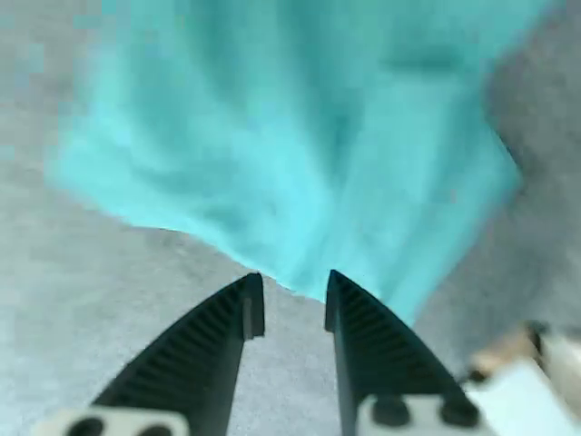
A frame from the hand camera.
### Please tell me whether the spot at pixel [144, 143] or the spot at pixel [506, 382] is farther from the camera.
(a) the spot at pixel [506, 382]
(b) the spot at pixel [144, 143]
(a)

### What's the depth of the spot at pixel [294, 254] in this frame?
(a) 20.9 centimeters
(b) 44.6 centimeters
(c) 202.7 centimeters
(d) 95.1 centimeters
(a)

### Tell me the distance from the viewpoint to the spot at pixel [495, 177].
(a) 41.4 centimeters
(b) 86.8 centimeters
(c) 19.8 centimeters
(c)

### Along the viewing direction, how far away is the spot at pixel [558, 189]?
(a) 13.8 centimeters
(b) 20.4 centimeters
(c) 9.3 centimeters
(b)

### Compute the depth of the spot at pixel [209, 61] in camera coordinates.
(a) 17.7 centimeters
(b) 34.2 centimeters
(a)

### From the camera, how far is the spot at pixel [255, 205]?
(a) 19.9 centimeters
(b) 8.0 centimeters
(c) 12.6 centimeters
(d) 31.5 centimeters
(a)

